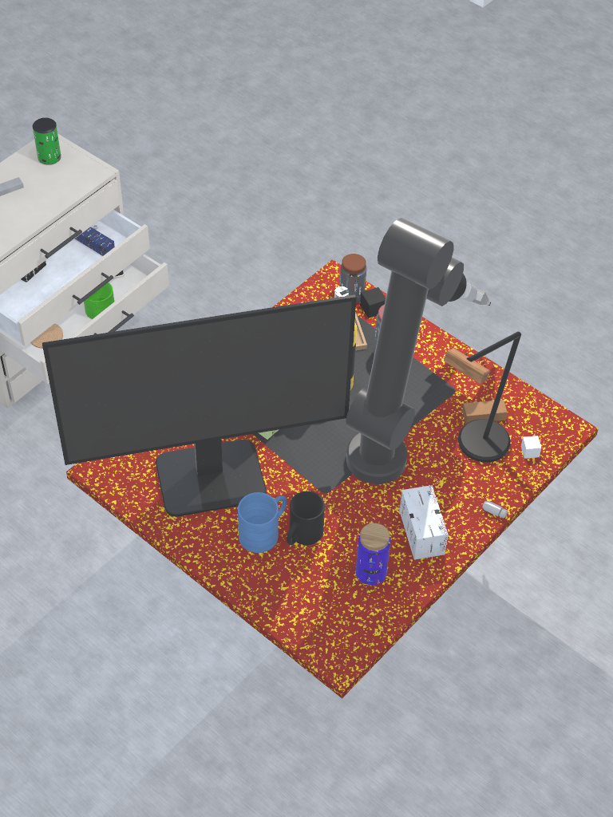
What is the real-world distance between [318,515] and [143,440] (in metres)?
0.389

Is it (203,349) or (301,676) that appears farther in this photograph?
(301,676)

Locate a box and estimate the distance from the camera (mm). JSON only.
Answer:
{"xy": [423, 522], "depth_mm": 2888}

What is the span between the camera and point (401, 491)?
2941mm

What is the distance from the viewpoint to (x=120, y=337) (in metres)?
2.630

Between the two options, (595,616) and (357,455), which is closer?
(357,455)

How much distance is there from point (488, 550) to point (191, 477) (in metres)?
1.139

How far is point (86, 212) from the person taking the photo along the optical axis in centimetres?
393.0

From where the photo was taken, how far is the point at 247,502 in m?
2.908

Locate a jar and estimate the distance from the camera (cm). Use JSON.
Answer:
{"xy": [373, 554], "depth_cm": 278.4}

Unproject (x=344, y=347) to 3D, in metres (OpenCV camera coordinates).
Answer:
(0.075, -0.121, 2.798)

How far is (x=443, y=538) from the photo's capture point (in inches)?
113.41

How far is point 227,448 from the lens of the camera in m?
3.081

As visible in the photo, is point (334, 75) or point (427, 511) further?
point (334, 75)

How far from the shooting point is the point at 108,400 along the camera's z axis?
9.054 ft

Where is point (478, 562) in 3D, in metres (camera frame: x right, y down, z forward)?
(0.468, 0.421, 3.831)

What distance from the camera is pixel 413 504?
2.915 m

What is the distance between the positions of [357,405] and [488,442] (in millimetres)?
348

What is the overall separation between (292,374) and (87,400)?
411 millimetres
